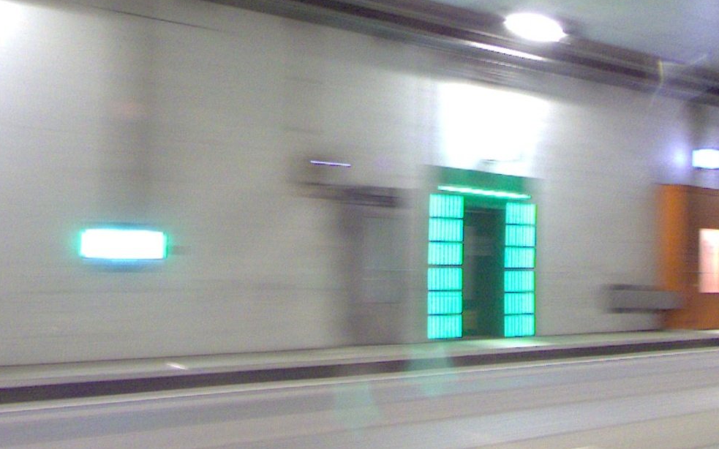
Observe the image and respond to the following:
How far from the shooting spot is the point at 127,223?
8.41 m

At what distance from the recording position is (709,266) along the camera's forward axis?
594 inches

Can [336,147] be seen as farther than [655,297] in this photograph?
No

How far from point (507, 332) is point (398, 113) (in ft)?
12.9

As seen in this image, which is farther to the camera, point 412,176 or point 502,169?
point 502,169

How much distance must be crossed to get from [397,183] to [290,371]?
373 cm

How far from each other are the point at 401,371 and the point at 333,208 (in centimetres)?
245

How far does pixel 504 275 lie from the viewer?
12.0 metres

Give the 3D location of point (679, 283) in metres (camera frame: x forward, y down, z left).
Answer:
(14.10, 1.08, -5.99)

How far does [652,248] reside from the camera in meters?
14.3

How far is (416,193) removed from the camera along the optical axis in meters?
11.1

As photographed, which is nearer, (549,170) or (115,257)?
(115,257)

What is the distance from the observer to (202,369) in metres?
7.80

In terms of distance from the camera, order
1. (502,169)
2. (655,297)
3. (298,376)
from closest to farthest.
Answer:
(298,376) < (502,169) < (655,297)

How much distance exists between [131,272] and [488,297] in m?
6.19

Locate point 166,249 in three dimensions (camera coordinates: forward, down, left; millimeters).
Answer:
(8729, 295, 2389)

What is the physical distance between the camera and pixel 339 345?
999 centimetres

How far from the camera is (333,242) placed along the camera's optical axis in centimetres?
1014

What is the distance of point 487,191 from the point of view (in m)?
11.8

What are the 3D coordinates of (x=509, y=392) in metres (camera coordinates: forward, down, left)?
(7.83, 1.74, -1.59)

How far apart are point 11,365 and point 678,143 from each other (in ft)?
42.1

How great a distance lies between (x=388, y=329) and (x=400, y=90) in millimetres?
3438

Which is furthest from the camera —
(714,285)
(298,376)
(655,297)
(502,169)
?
(714,285)
